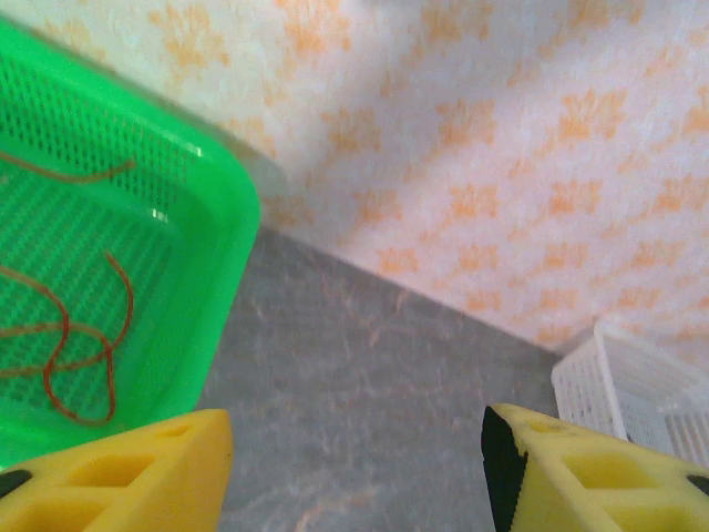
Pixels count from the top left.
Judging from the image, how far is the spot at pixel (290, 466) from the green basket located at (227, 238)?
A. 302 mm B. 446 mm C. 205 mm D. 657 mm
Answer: C
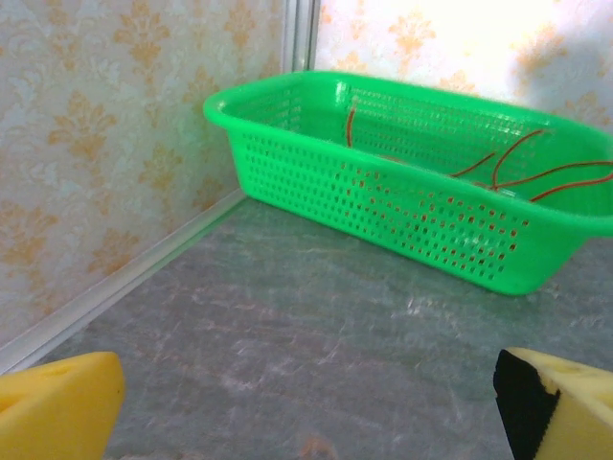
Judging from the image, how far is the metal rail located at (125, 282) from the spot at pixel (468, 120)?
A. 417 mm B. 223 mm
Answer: A
